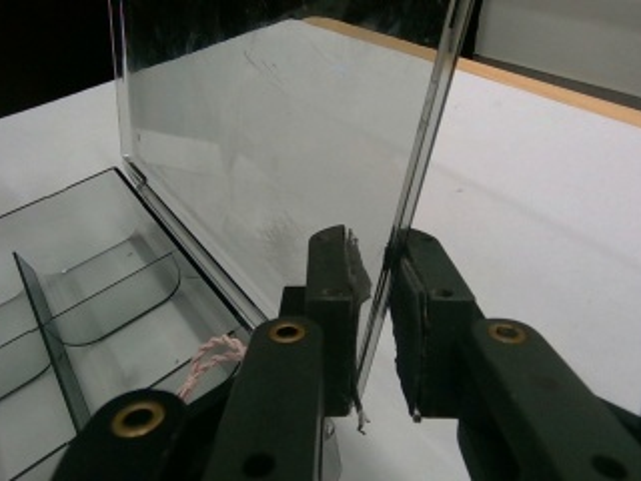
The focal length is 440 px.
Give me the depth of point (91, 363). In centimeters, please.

19.2

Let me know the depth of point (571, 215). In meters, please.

0.225

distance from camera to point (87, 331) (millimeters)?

204

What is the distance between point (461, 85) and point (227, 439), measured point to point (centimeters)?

35.0

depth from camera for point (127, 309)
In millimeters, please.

212

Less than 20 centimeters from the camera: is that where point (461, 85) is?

nope

